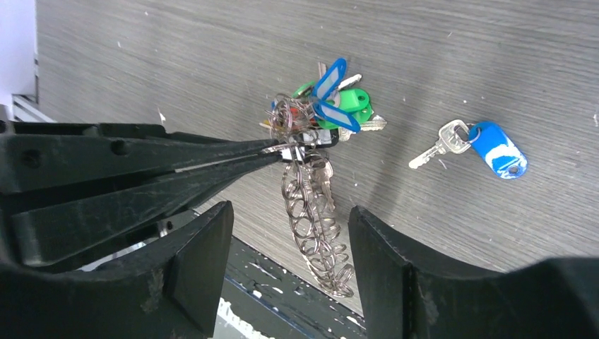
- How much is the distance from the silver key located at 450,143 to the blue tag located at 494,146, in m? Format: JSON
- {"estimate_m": 0.03}
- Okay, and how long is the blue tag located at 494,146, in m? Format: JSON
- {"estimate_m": 0.05}
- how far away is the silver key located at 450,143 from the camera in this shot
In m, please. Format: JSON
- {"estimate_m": 0.24}
